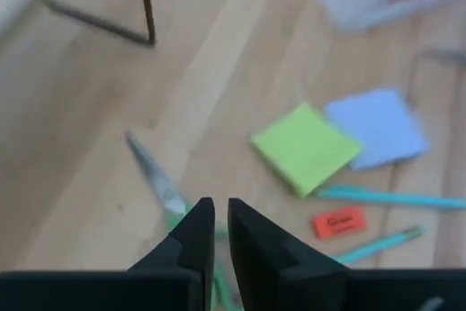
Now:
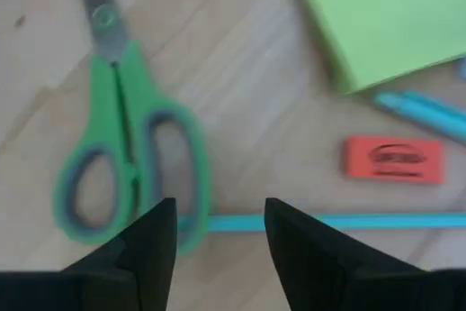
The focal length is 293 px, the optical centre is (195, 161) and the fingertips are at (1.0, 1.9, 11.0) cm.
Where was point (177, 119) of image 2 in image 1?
[224, 236]
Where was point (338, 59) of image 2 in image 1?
[291, 181]
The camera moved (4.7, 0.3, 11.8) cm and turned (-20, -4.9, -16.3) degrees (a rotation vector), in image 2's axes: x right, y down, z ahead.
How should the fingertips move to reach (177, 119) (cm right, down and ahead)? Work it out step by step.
Match in image 1: (224, 236)
Lens distortion: small
Without the rotation = (224, 236) rotated by (20, 4.9, 16.3) degrees = (241, 142)
Parallax in x = 241 - 177 = 64 px
Pixels from centre = 241 - 195 = 46 px
Depth = (focal length * move right - pixels from centre * move ahead) / parallax = (293 * 4.7 - 46 * 11.8) / 64 = (1377.1 - 542.8) / 64 = 834.3 / 64 = 13.0 cm
Right of the camera = (x - centre x) * depth / focal length = (177 - 195) * 13.0 / 293 = -0.8 cm
Down from the camera = (y - centre y) * depth / focal length = (119 - 161) * 13.0 / 293 = -1.9 cm
Offset = (right, down, depth) - fingertips = (-0.8, -1.9, 13.0) - (1.0, 1.9, 11.0) = (-1.8, -3.8, 2.0) cm
Between the fingers? no
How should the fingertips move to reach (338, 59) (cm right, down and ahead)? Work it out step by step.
Match in image 1: (291, 181)
Lens distortion: small
Without the rotation = (291, 181) rotated by (20, 4.9, 16.3) degrees = (327, 109)
Parallax in y = 109 - 59 = 50 px
Pixels from centre = 109 - 161 = -52 px
Depth = (focal length * move down - pixels from centre * move ahead) / parallax = (293 * 0.3 - (-52) * 11.8) / 50 = (87.9 - (-613.6)) / 50 = 701.5 / 50 = 14.0 cm
Right of the camera = (x - centre x) * depth / focal length = (338 - 195) * 14.0 / 293 = 6.8 cm
Down from the camera = (y - centre y) * depth / focal length = (59 - 161) * 14.0 / 293 = -4.9 cm
Offset = (right, down, depth) - fingertips = (6.8, -4.9, 14.0) - (1.0, 1.9, 11.0) = (5.8, -6.8, 3.0) cm
Between the fingers? no
